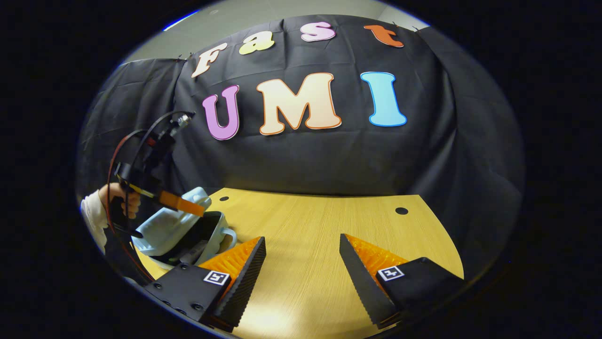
quick check: the spot at (245, 147) or the wooden tabletop at pixel (328, 235) closer to cam?
(A) the spot at (245, 147)
(B) the wooden tabletop at pixel (328, 235)
(B) the wooden tabletop at pixel (328, 235)
How far back from the lens is the spot at (354, 85)?
(A) 0.29 m
(B) 0.16 m
(C) 0.08 m
(D) 0.54 m
(D) 0.54 m
Distance of the spot at (367, 138) from the lens?
(A) 2.85 m
(B) 0.60 m
(C) 1.30 m
(D) 0.27 m
(B) 0.60 m
Which is nearer in depth, the spot at (360, 72) or the spot at (231, 241)?
(A) the spot at (360, 72)
(B) the spot at (231, 241)
(B) the spot at (231, 241)
What depth does the camera see the spot at (382, 97) at?
(A) 0.31 m
(B) 0.53 m
(C) 0.90 m
(B) 0.53 m
What is the distance between the wooden tabletop at pixel (328, 235) and the spot at (231, 241), measured point to point?
(A) 0.17 m
(B) 0.09 m
(C) 0.32 m
(C) 0.32 m
Tell me if the spot at (368, 214) is beyond 0.4 m from the camera.
(A) No
(B) Yes
(B) Yes
How far are the spot at (354, 85) and the spot at (368, 214) from each other?
(A) 0.41 m
(B) 0.63 m
(B) 0.63 m
